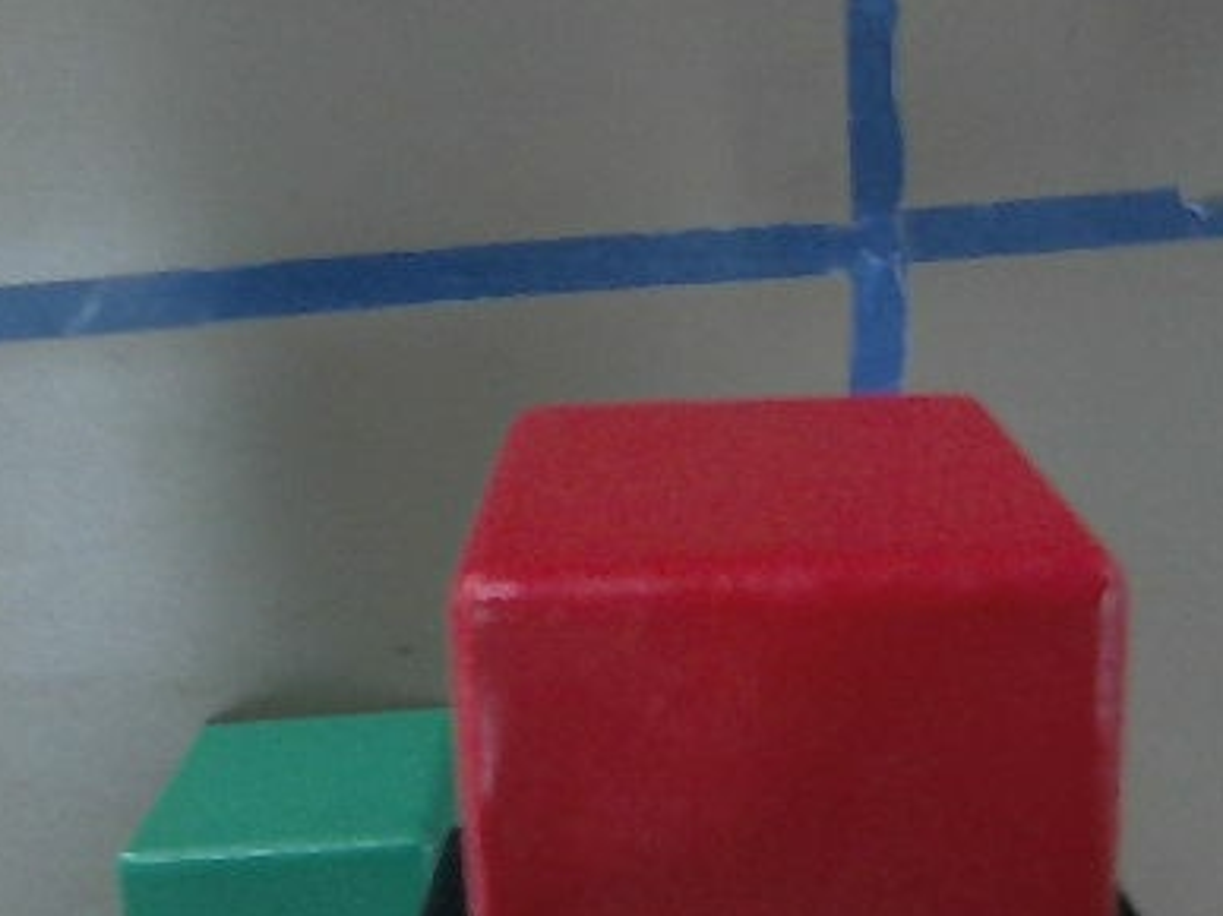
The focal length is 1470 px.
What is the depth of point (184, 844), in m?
0.228
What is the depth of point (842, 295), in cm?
26.3
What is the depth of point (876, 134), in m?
0.258
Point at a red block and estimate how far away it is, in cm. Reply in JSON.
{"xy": [785, 649], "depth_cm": 10.9}
